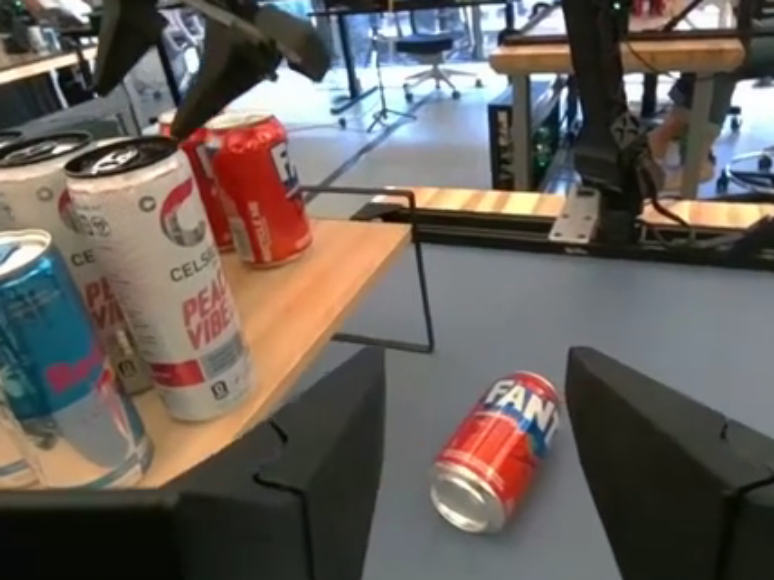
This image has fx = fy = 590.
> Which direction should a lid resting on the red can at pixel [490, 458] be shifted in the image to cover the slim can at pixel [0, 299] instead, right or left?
left
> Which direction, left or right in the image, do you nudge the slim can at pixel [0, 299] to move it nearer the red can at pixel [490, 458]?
right
